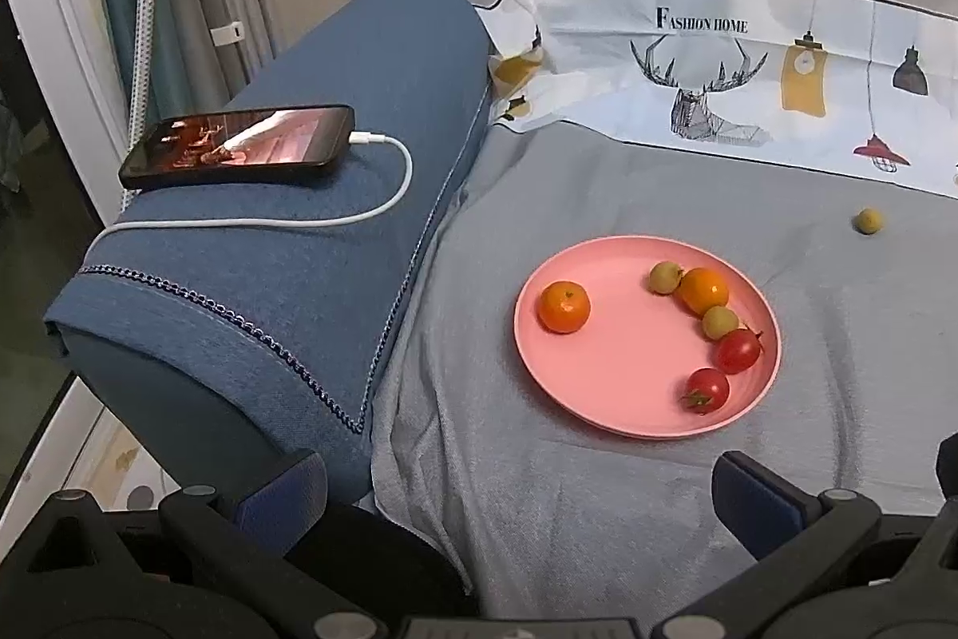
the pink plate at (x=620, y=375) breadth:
20.0 centimetres
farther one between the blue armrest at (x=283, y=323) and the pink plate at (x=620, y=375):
the pink plate
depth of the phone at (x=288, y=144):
35.3 centimetres
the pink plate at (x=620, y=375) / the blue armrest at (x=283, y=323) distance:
23.7 centimetres
